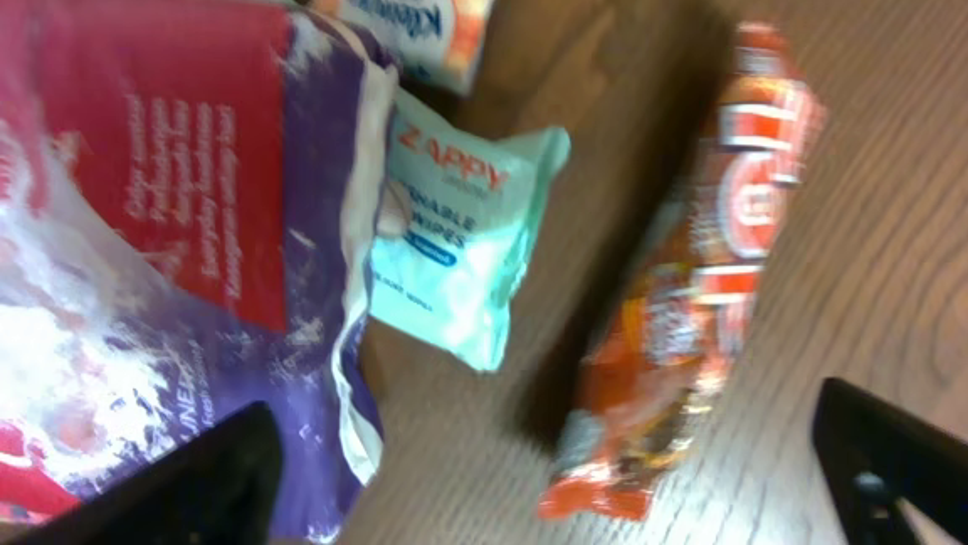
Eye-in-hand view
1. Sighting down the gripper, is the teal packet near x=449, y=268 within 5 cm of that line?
yes
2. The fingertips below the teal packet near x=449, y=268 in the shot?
yes
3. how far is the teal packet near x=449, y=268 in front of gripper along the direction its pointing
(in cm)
7.0
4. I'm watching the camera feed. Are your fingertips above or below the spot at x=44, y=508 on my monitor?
above
